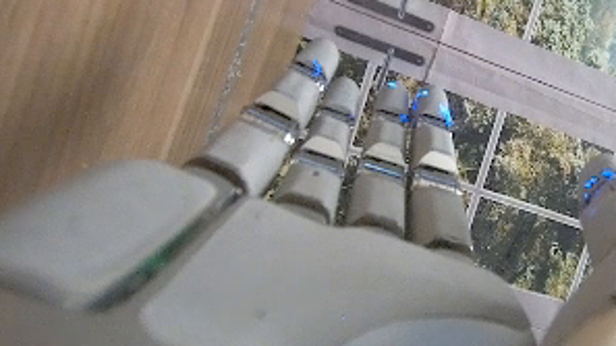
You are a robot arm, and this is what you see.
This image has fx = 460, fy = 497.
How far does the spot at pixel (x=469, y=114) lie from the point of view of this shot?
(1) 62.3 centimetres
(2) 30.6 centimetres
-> 1
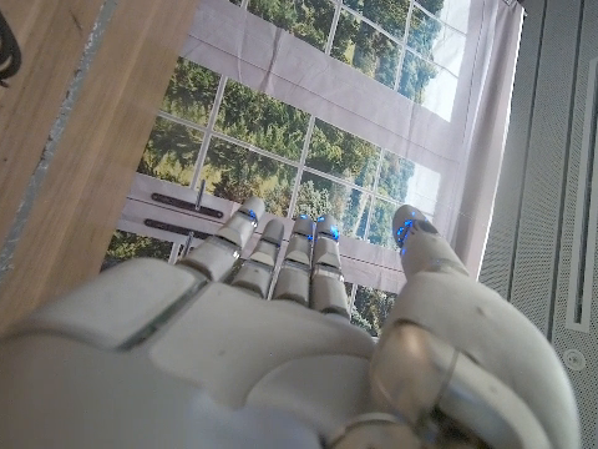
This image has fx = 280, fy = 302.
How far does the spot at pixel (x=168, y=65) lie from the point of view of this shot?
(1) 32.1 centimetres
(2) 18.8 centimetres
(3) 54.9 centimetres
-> 3
